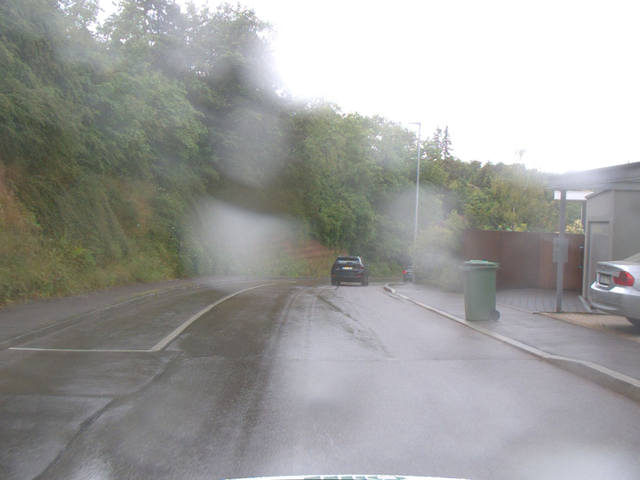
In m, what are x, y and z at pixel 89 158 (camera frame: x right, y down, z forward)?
(-7.29, -2.45, 20.44)

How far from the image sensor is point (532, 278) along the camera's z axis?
21146 mm

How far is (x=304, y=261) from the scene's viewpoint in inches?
2128

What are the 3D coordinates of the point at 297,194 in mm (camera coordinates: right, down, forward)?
(-2018, -3815, 56895)

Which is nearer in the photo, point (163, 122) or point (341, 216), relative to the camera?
point (163, 122)

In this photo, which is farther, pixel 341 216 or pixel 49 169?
pixel 341 216

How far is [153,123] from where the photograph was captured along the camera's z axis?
90.5 ft

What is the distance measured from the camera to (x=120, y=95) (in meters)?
23.4

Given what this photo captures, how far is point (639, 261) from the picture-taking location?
987cm

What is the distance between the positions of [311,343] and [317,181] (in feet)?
161

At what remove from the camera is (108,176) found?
22430 millimetres

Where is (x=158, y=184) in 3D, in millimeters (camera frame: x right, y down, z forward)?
(-7259, -2376, 29075)

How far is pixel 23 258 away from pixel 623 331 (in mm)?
11249

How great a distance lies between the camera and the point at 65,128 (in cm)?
1708

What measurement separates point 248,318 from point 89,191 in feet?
31.1

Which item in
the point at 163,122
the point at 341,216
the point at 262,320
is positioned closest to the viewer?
the point at 262,320

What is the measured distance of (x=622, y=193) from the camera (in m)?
12.7

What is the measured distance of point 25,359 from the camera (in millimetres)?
7642

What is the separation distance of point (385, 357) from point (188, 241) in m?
21.8

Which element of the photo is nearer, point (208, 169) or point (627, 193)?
point (627, 193)

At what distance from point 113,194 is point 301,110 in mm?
36428

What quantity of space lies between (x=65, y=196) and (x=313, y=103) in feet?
140

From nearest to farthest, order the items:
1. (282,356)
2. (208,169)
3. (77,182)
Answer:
1. (282,356)
2. (77,182)
3. (208,169)
